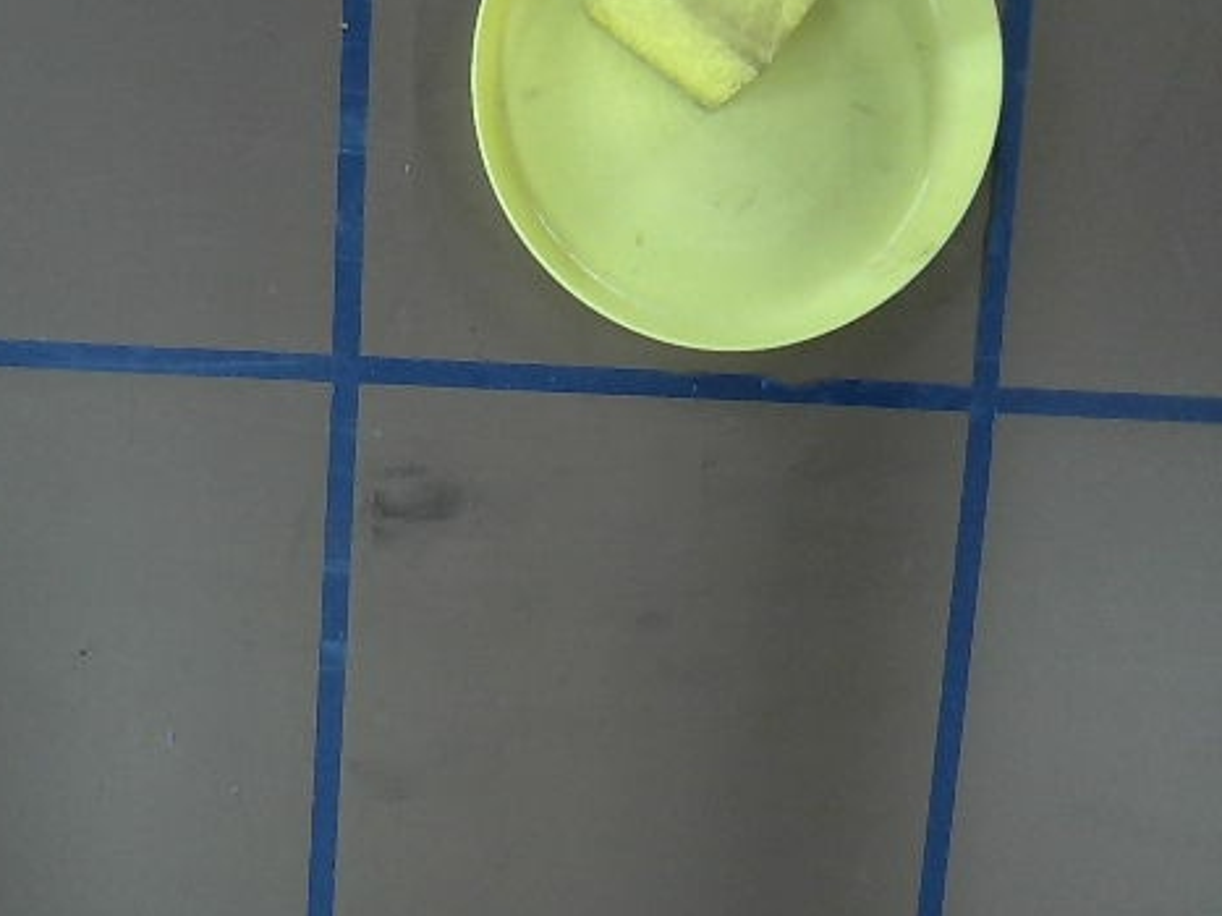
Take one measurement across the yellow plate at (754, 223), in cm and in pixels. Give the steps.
Actual size: about 18.1 cm
Opposite edges: (477, 133), (993, 133)
Size in the image = 993 - 477 = 516 px
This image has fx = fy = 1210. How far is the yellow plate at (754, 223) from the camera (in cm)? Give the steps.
Depth = focal length * actual size / size in the image = 1210 * 18.1 / 516 = 42.4 cm
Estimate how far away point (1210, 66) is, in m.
0.44
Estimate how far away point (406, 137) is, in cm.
43.1
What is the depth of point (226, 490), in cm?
44.3
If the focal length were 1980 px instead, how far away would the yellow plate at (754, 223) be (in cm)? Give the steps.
Depth = focal length * actual size / size in the image = 1980 * 18.1 / 516 = 69.5 cm
